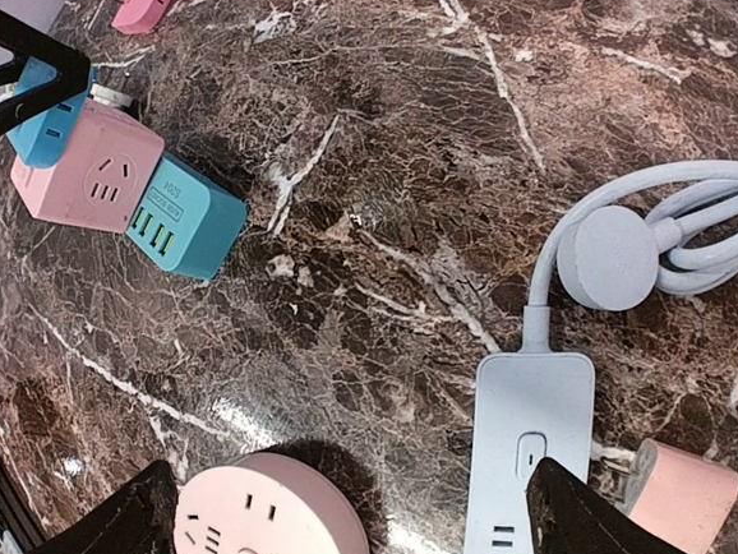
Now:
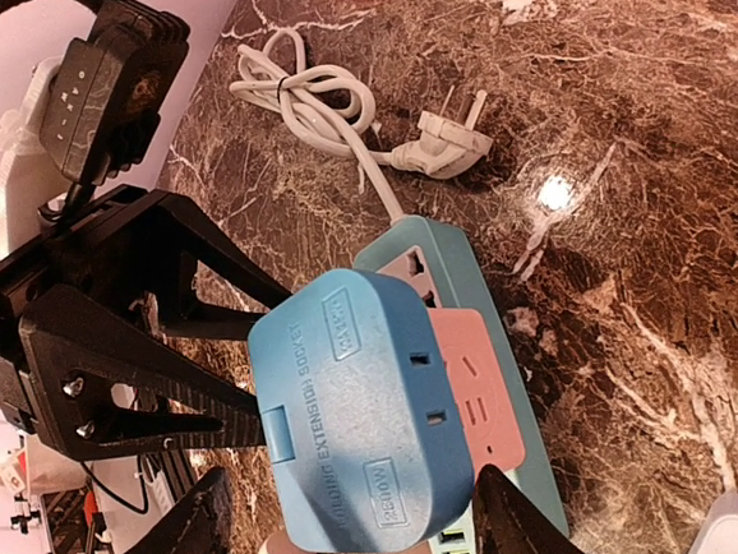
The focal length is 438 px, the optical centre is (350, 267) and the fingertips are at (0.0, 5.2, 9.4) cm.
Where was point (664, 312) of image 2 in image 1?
[393, 227]
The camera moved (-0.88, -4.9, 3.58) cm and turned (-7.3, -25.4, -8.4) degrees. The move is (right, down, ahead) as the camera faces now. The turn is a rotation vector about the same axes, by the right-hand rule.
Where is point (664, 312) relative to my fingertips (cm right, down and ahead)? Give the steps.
Same point in image 1: (393, 227)
Lens distortion: too large to triangulate
Estimated depth ≈ 13.1 cm
Right of the camera ≈ 11.5 cm
Down from the camera ≈ 1.6 cm
From the fingertips = (right, down, depth) - fingertips = (11.5, 1.6, 13.1) - (0.0, 5.2, 9.4) = (11.5, -3.6, 3.7) cm
Between the fingers? no
